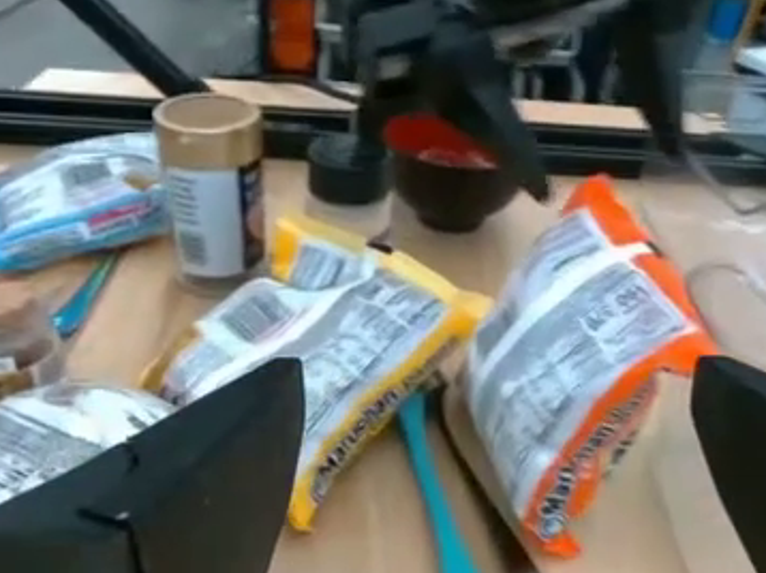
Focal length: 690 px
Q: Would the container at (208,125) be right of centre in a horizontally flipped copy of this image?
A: yes
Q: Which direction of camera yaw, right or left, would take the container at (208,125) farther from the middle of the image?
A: right
